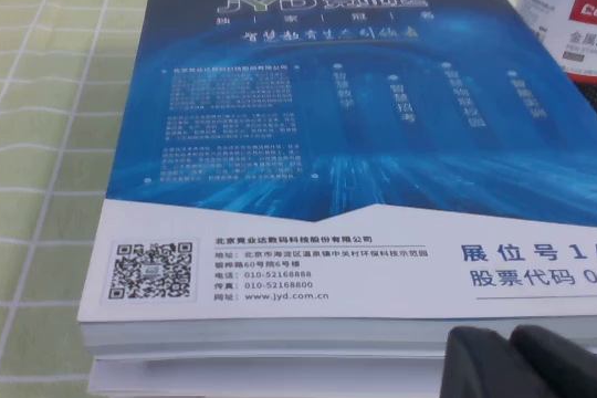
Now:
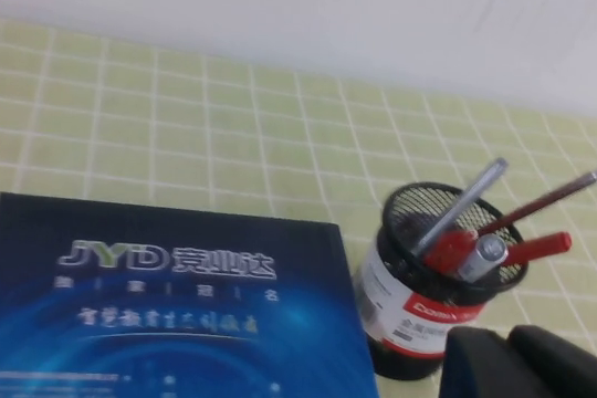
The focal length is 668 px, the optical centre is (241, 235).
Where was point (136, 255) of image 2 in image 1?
[287, 2]
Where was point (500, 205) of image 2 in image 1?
out of view
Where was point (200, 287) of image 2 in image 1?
[354, 15]
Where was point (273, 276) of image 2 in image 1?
[425, 4]
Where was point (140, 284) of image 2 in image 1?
[295, 17]
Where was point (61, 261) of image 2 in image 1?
[219, 10]
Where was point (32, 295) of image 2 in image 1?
[198, 28]
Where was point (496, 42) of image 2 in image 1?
out of view
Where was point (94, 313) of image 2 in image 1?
[256, 35]
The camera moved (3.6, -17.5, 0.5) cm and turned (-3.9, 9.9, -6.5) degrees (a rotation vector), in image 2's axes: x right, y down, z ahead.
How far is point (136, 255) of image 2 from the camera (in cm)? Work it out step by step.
In image 1: (287, 2)
Lens distortion: small
With the camera's turn undone = (287, 2) rotated by (3.9, -9.9, 6.5) degrees = (201, -50)
Parallax in y = -50 − 255 = -305 px
Pixels from centre = -50 − 235 = -285 px
Depth = (focal length × move down − pixels from centre × move ahead) ÷ parallax = (668 × (-17.5) − (-285) × 0.5) ÷ (-305) = (-11690 − (-142.5)) ÷ (-305) = -11547.5 ÷ (-305) = 37.9 cm
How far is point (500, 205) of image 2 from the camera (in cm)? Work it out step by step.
In image 1: out of view, so can't triangulate
Estimated depth ≈ 60.3 cm
